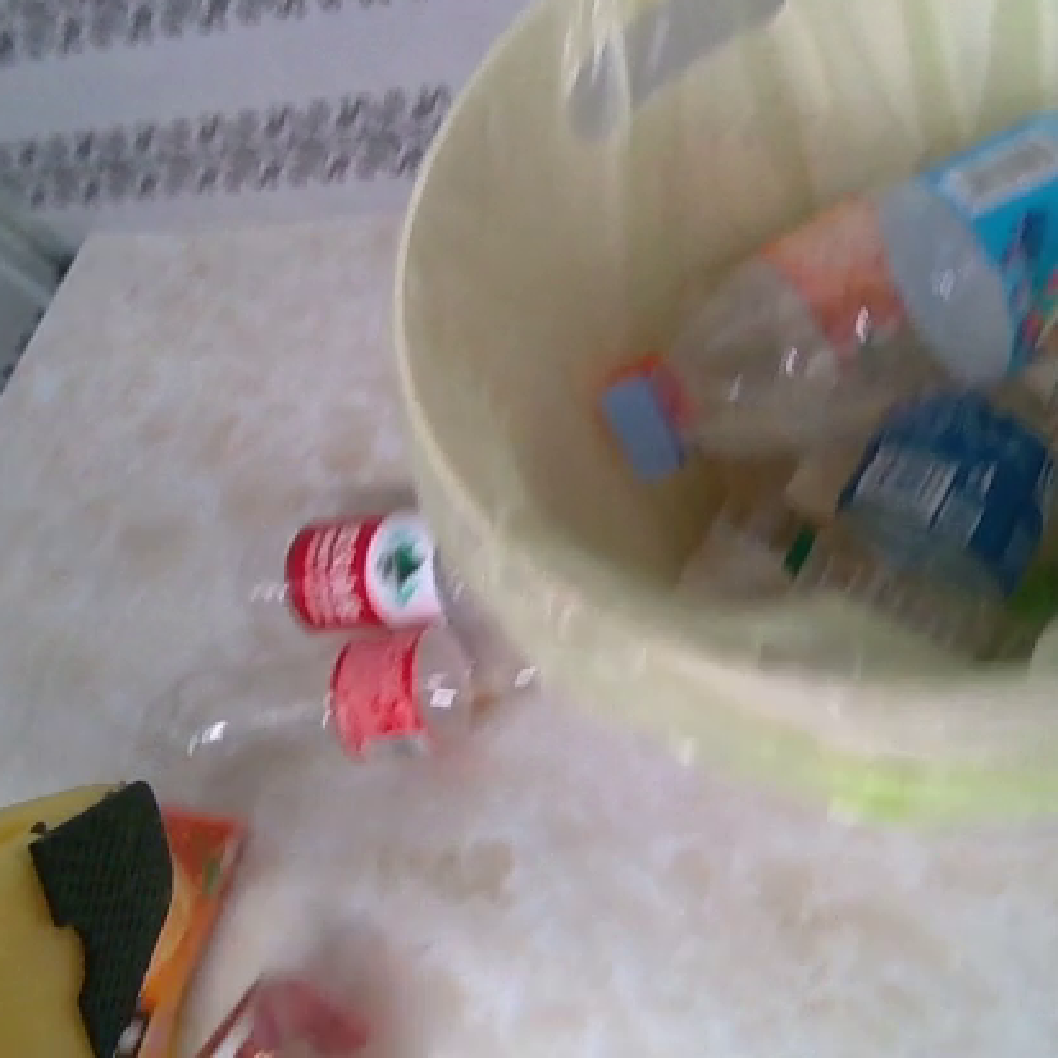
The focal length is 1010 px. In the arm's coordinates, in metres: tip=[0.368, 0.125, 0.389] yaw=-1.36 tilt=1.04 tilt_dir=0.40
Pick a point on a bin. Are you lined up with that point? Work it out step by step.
Bin: pixel (854, 1)
Going straight down, the gripper lands at: (950, 1018)
Offset right in the picture ≈ 0.032 m (measured parallel to the ground, though from here the point appears left of the landing spot)
Offset up in the picture ≈ 0.287 m
Picture right, in the arm's axes = (cos(yaw), sin(yaw)) = (cos(-1.36), sin(-1.36)) = (0.209, -0.978)
Picture up, in the arm's axes = (-sin(yaw), cos(yaw)) = (0.978, 0.209)
Move = offset right · picture right + offset up · picture up = 0.032 · (0.209, -0.978) + 0.287 · (0.978, 0.209) = (0.287, 0.029) m
Target = tip + move = (0.368, 0.125) + (0.287, 0.029) = (0.655, 0.154) m
Length of the move = √(0.287² + 0.029²) = 0.288 m
Lined up (within 0.02 m)? 0.288 ≥ 0.02, so no
